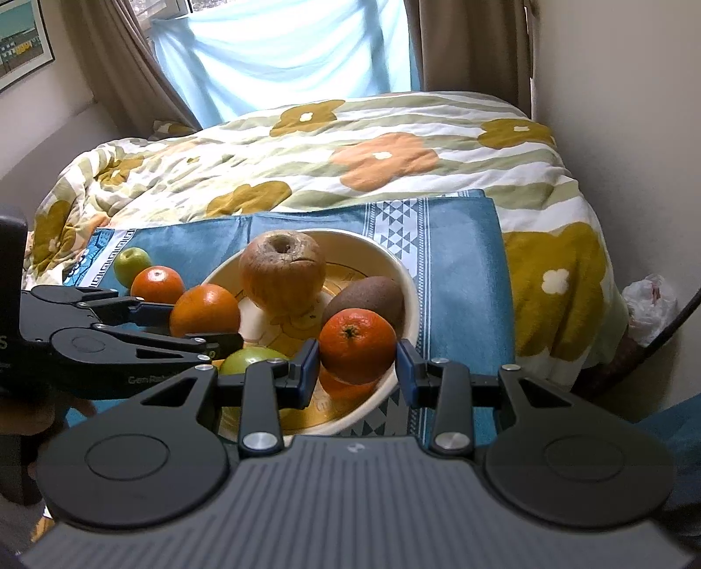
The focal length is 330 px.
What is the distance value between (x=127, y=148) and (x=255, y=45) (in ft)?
2.634

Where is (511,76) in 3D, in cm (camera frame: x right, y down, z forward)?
(65.6, -81.2, 107.3)

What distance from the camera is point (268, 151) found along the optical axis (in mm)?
999

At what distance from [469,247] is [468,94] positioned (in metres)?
1.071

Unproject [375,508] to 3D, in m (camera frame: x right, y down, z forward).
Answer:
(0.003, 0.037, 0.041)

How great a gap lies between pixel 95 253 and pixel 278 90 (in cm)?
130.4

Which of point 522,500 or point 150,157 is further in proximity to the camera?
point 150,157

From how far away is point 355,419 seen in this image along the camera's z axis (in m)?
0.177

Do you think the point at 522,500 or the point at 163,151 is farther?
the point at 163,151

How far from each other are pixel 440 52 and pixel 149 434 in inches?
56.43

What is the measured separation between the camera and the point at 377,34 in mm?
1193

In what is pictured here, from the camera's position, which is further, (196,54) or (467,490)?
(196,54)

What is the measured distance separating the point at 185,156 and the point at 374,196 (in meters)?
0.811

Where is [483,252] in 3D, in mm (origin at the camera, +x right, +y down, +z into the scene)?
(118, -16, 283)

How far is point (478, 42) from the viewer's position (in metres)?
1.016

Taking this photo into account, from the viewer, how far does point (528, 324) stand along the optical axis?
44.1cm

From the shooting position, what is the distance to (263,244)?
251 millimetres

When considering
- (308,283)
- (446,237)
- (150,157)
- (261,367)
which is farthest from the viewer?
(150,157)

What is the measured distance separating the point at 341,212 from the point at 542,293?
33.5 cm

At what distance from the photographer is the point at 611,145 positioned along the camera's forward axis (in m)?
0.614

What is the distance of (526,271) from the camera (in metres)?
0.484

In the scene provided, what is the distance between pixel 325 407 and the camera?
0.212 metres

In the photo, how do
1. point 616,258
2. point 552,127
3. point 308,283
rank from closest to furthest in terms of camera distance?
1. point 308,283
2. point 616,258
3. point 552,127
